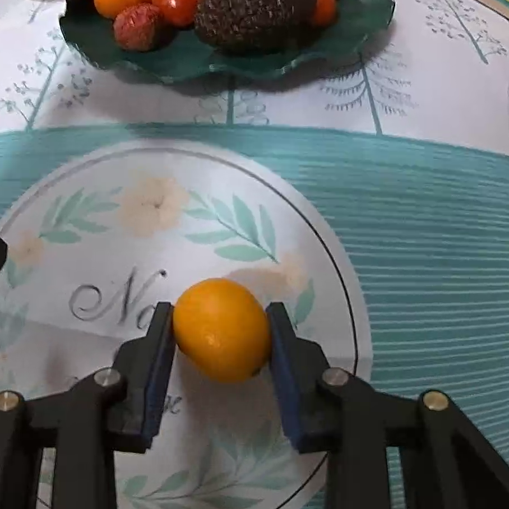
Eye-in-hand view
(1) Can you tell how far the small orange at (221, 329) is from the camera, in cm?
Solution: 10 centimeters
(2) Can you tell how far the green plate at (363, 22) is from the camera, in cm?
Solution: 17 centimeters
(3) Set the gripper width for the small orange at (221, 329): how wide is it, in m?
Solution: 0.04 meters
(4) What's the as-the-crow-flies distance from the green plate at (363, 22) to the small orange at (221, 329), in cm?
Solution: 19 centimeters
